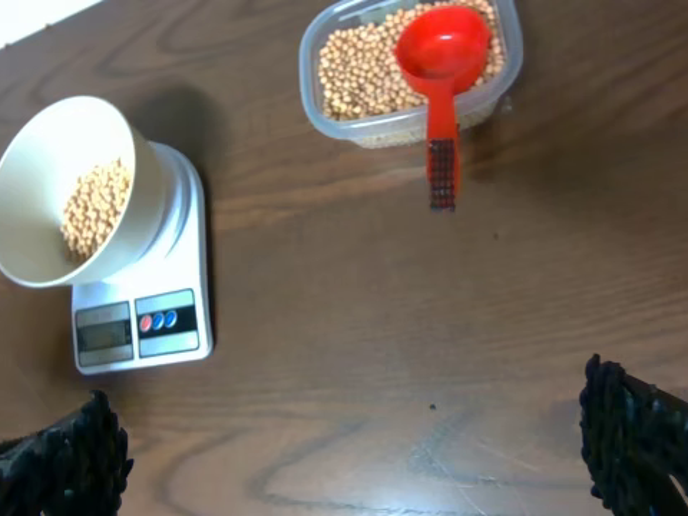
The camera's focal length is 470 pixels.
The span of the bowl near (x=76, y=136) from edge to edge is 165 millimeters.
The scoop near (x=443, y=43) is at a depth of 344 millimeters.
